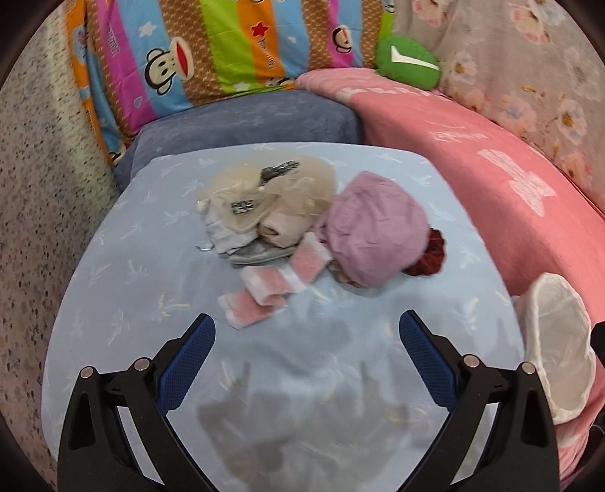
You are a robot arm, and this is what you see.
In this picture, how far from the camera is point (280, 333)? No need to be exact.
21 cm
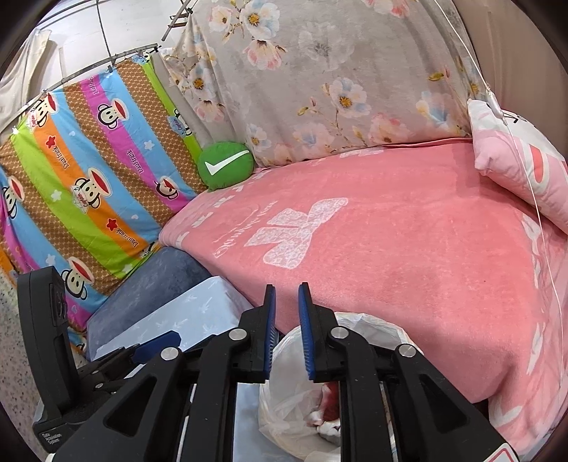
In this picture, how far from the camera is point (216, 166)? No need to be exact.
122 cm
